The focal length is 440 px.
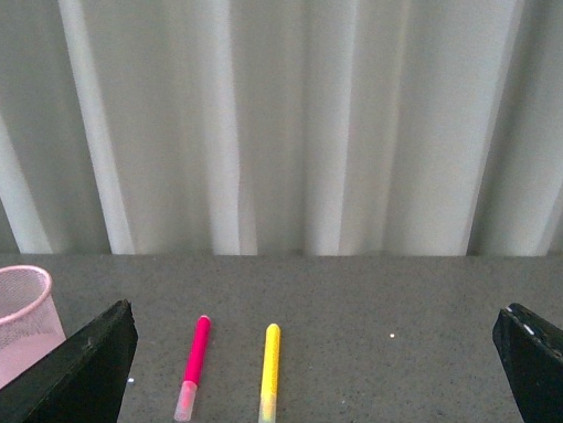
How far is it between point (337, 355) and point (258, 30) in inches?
15.34

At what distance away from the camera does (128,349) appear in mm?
97

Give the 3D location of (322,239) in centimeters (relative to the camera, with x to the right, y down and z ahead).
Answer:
(6.1, 4.1, 65.5)

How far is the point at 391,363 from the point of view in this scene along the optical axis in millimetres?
469

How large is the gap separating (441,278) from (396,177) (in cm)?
15.6

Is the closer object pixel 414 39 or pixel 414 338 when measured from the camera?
pixel 414 338

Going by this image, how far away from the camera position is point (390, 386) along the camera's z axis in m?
0.444

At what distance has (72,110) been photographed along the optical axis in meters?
0.591

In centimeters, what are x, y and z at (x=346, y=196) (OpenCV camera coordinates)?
(8.9, -2.1, 61.0)

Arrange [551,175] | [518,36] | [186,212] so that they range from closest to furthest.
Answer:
[518,36] < [551,175] < [186,212]

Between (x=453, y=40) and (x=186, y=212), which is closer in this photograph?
(x=453, y=40)

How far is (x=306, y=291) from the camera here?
22.89 inches

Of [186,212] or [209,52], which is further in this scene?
[186,212]

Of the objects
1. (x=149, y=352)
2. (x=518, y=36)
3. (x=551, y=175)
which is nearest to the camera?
(x=149, y=352)

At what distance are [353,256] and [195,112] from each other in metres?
0.308

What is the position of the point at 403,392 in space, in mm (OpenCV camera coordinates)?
(121, 180, 436)

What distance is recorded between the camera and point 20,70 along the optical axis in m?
0.545

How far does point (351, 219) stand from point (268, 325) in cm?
20.7

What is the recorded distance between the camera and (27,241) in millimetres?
652

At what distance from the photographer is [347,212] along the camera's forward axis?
62.5 cm

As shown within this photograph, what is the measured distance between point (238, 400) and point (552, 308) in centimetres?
40.8

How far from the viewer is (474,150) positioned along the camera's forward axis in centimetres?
57.2

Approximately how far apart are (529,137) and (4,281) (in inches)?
25.66
